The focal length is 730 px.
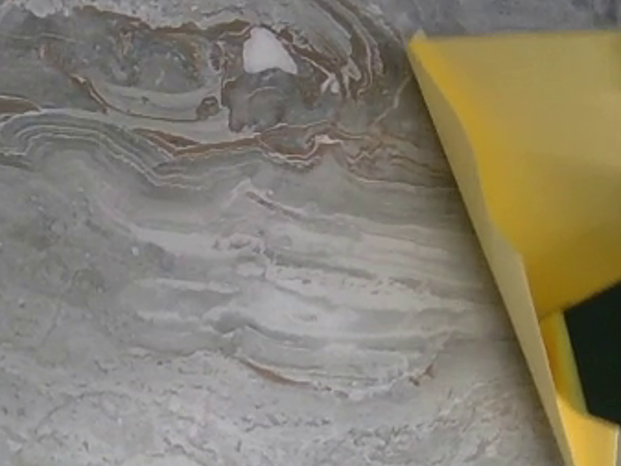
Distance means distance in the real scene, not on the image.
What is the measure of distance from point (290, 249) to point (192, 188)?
3.9 centimetres

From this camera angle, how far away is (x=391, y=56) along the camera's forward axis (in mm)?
291

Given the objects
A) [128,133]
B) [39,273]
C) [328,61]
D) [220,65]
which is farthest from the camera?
[328,61]

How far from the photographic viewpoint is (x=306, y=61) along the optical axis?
268 mm

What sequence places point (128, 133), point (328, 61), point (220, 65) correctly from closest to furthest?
point (128, 133) → point (220, 65) → point (328, 61)

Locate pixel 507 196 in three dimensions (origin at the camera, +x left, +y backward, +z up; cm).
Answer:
(-7.5, -29.0, 1.4)

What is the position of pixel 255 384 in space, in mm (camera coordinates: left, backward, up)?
(18, -228, -48)

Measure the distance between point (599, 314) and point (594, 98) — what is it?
0.119 m

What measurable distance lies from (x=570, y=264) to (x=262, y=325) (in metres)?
0.130

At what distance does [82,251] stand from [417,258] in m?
0.125

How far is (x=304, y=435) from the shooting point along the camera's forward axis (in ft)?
0.764

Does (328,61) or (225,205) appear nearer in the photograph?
(225,205)

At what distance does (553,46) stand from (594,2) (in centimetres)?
6.9

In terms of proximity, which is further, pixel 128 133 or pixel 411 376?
pixel 411 376

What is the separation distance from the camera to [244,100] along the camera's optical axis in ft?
0.821

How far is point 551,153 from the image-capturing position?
0.301 meters

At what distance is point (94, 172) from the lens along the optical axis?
0.216 metres

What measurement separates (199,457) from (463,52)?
0.190 m

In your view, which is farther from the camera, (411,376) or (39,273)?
(411,376)

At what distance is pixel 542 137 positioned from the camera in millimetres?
302

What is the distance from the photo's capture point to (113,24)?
230mm

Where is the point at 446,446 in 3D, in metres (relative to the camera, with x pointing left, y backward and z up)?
(-0.048, -0.261, -0.076)

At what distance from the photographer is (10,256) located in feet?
0.645
